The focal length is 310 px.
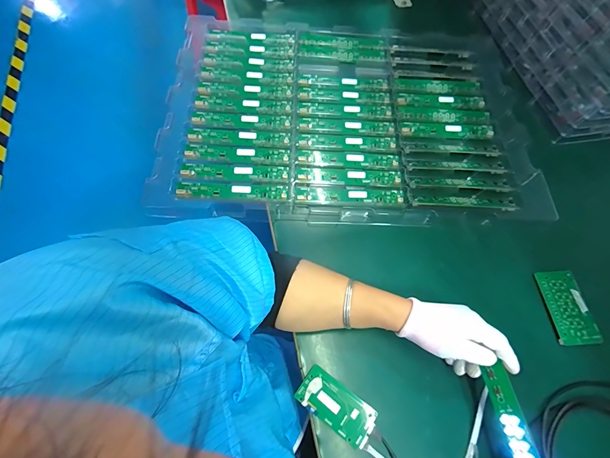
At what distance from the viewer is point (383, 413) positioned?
397mm

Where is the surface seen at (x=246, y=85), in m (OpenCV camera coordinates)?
(-0.112, -0.272, 0.598)

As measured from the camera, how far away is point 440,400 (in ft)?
1.334

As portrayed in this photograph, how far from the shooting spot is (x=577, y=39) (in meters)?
0.535

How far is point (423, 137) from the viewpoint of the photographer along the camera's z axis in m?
0.574

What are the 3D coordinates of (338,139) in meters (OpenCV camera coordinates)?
(0.060, -0.160, 0.562)

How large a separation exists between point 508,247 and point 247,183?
16.95 inches

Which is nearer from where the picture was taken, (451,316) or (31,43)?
(451,316)

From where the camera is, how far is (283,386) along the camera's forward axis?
482 millimetres

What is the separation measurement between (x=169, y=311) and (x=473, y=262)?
447mm

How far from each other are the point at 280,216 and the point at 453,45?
546 millimetres

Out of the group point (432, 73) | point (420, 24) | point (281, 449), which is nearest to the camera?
point (281, 449)

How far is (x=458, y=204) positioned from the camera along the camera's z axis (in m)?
0.513

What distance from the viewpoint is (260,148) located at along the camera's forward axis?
0.547m

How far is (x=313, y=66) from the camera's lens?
0.630 metres

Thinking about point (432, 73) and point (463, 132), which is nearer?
point (463, 132)

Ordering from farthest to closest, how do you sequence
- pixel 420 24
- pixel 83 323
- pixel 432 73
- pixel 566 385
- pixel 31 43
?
pixel 31 43, pixel 420 24, pixel 432 73, pixel 566 385, pixel 83 323

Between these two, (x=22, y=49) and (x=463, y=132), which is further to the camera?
(x=22, y=49)

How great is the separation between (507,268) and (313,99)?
44.3 cm

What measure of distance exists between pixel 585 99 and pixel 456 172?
0.893ft

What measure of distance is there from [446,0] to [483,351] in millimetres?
873

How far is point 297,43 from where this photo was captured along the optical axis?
0.651m

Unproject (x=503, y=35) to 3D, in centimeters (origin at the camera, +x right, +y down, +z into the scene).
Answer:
(42.7, -41.7, 66.7)
